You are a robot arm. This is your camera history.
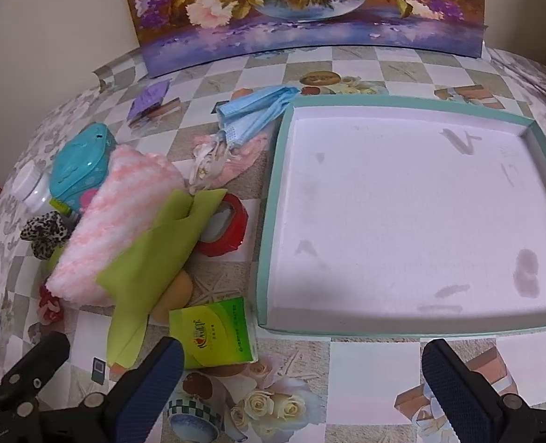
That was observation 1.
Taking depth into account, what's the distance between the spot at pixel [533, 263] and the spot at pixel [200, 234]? Approx. 294 millimeters
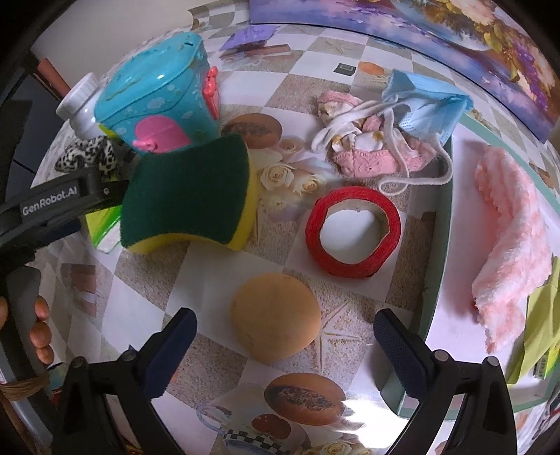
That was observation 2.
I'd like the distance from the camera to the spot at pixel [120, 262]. Approx. 142 millimeters
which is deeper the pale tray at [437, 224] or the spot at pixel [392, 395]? The pale tray at [437, 224]
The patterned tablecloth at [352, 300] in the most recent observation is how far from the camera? Approx. 121 millimeters
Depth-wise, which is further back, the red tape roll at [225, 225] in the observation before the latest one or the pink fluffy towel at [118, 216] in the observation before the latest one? The red tape roll
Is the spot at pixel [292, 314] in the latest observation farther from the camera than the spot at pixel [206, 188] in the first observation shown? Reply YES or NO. NO
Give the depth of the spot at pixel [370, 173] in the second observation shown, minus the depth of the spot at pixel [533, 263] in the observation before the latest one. -53 millimeters
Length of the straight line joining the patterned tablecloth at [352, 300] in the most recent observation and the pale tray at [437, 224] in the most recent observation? Approx. 76 millimeters
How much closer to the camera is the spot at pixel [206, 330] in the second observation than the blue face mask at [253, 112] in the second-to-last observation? 123 millimeters
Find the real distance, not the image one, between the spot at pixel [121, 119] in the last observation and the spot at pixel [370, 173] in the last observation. Approx. 165 millimeters
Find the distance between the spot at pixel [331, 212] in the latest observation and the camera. Approx. 130 millimeters
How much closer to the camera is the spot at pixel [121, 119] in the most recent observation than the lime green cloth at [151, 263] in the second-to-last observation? 126 millimeters
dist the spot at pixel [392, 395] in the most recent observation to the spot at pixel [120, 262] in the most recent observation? Approx. 217 millimeters
